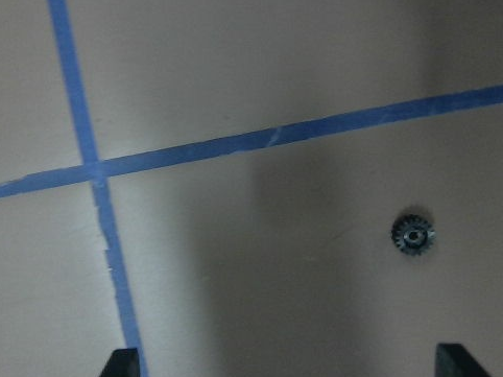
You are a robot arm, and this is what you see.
By how much, and which way, is the black gear at pixel column 412, row 233 off to the side of the gripper (cm)?
=> right 8.1 centimetres
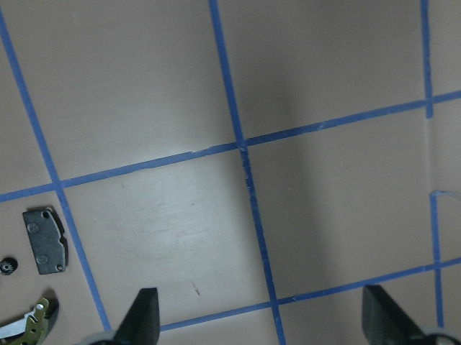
By how much, and which way, is the black gear at pixel column 9, row 265 off to the side of the gripper (cm)?
=> left 31.1 centimetres
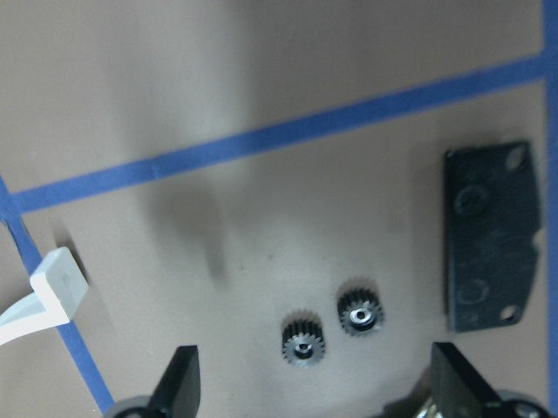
By how much, and which way, is the bearing gear at pixel column 302, row 337 off to the side of the gripper (cm)?
=> left 0.2 centimetres
